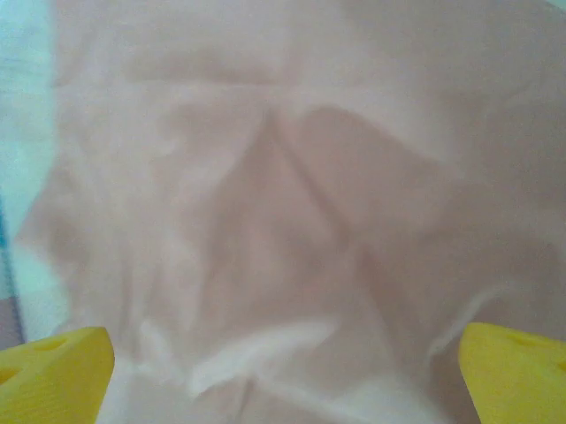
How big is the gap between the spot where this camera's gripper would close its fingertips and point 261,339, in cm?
14.1

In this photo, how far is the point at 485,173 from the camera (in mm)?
137

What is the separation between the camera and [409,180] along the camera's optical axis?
15.5cm

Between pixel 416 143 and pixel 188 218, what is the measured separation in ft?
0.535

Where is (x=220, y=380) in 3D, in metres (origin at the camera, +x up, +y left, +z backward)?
(-0.124, 0.043, -0.257)

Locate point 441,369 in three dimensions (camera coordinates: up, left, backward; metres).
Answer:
(-0.072, -0.075, -0.159)

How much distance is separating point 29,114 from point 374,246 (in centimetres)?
41.5

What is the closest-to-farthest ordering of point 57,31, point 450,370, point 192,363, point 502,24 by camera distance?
point 502,24, point 450,370, point 192,363, point 57,31

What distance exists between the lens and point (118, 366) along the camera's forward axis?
0.353m

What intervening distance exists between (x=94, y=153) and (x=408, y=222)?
283 millimetres

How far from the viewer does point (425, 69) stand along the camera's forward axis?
5.65 inches

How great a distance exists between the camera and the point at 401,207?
0.520 ft

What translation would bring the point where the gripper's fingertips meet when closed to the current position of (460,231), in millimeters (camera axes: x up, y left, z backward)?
(27, -75, -53)

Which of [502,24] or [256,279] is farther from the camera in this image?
[256,279]

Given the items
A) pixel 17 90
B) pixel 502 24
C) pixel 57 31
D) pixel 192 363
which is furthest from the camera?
pixel 17 90

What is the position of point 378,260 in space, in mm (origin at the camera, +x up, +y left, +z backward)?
(-23, -49, -169)

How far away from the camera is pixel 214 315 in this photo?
0.819 ft

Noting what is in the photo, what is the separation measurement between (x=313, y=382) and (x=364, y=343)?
0.047 m

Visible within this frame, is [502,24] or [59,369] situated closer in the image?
[59,369]

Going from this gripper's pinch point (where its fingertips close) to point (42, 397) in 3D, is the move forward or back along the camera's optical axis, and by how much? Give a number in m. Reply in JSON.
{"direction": "back", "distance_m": 0.024}

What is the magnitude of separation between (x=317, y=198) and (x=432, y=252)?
2.46 inches

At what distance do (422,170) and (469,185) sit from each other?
0.020 metres

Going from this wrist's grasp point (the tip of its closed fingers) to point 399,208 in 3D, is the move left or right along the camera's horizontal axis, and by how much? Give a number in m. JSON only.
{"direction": "right", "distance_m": 0.054}

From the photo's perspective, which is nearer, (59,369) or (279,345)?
(59,369)

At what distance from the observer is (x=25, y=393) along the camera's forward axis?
64 millimetres

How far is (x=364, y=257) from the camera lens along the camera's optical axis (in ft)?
0.568

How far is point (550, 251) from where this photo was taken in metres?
0.128
